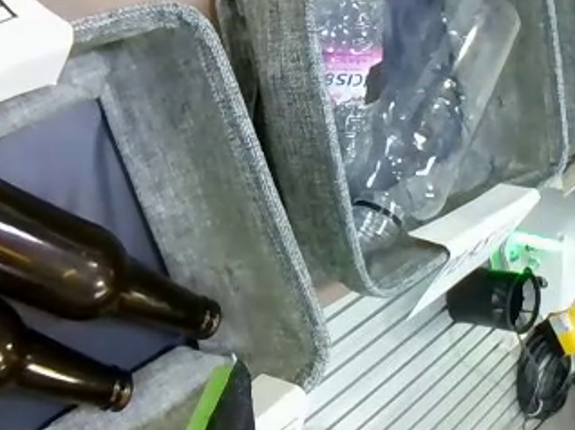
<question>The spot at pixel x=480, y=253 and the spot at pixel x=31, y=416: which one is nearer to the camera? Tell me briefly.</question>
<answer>The spot at pixel x=31, y=416 is closest.</answer>
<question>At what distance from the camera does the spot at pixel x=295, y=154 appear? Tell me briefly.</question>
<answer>Around 418 millimeters.</answer>
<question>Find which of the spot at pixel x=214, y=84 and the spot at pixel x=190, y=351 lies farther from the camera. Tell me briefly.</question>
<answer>That's the spot at pixel x=190, y=351.</answer>
